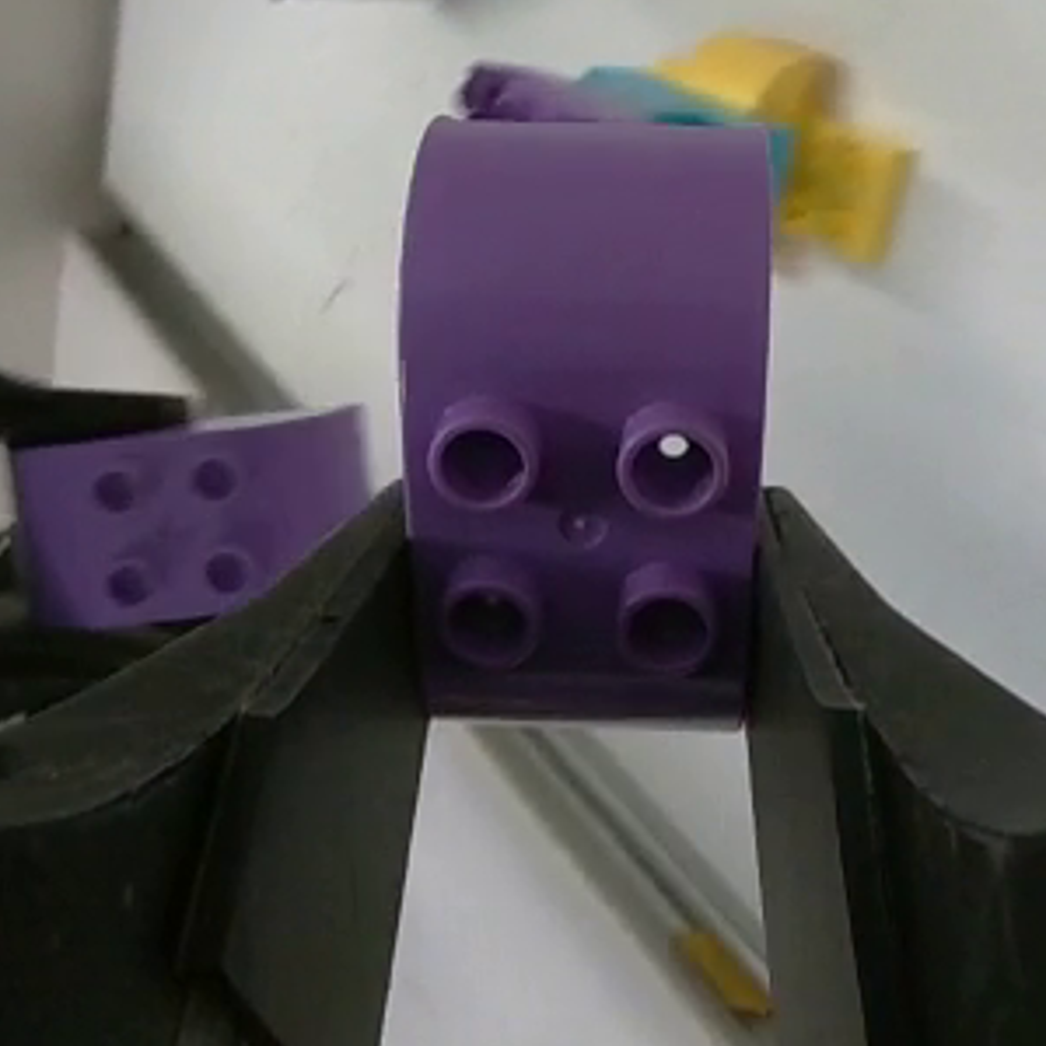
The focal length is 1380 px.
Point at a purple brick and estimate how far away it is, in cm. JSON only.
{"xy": [585, 260], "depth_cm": 11.5}
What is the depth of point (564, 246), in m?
0.115
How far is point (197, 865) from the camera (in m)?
0.071
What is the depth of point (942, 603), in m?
0.360
